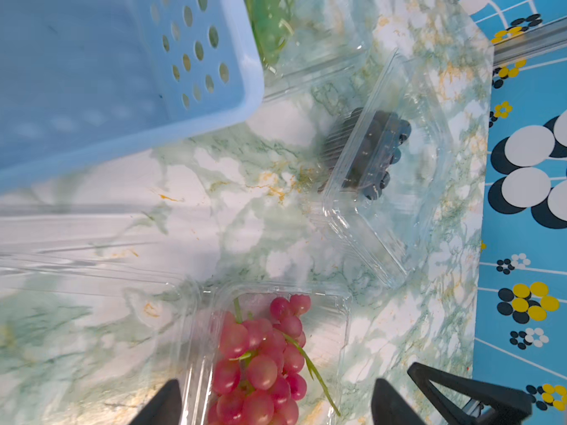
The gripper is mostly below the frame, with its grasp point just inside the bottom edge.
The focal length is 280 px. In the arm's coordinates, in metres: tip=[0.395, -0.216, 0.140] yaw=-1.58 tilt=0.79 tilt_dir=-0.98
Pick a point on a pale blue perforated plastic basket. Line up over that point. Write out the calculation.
Pale blue perforated plastic basket: at (6, 92)
Spot straight below the gripper: (154, 306)
Error right in the image ≈ -0.070 m
Error up in the image ≈ 0.114 m
Image right, in the arm's axes = (cos(yaw), sin(yaw)) = (cos(-1.58), sin(-1.58)) = (-0.009, -1.000)
Image up, in the arm's axes = (-sin(yaw), cos(yaw)) = (1.000, -0.009)
Move = error right · image right + error up · image up = -0.070 · (-0.009, -1.000) + 0.114 · (1.000, -0.009) = (0.115, 0.069) m
Target = tip + move = (0.395, -0.216) + (0.115, 0.069) = (0.510, -0.147) m
Distance to move = √(0.115² + 0.069²) = 0.134 m
Lined up already (within 0.02 m)? 0.134 ≥ 0.02, so no
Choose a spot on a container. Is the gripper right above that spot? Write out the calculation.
Container: at (384, 162)
Spot straight below the gripper: (154, 306)
Error right in the image ≈ 0.180 m
Error up in the image ≈ 0.102 m
Image right, in the arm's axes = (cos(yaw), sin(yaw)) = (cos(-1.58), sin(-1.58)) = (-0.009, -1.000)
Image up, in the arm's axes = (-sin(yaw), cos(yaw)) = (1.000, -0.009)
Move = error right · image right + error up · image up = 0.180 · (-0.009, -1.000) + 0.102 · (1.000, -0.009) = (0.100, -0.181) m
Target = tip + move = (0.395, -0.216) + (0.100, -0.181) = (0.495, -0.397) m
Distance to move = √(0.100² + (-0.181)²) = 0.207 m
Lined up (within 0.02 m)? 0.207 ≥ 0.02, so no
